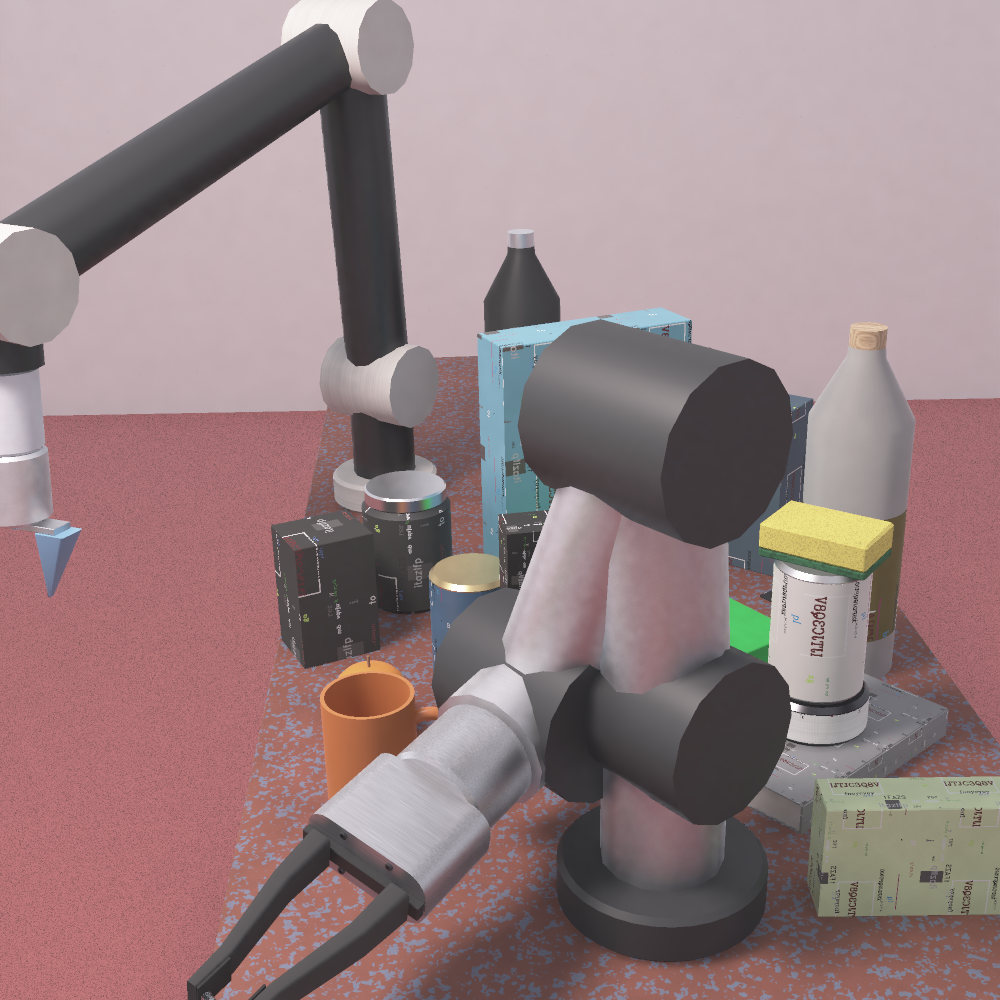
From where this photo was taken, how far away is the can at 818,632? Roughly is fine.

101 cm

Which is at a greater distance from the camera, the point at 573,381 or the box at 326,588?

the box at 326,588

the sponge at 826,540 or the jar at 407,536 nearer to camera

the sponge

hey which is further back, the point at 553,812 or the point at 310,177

the point at 310,177

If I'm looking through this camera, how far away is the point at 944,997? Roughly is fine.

83 cm

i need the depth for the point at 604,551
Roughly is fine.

79 cm

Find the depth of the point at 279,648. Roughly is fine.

127 cm

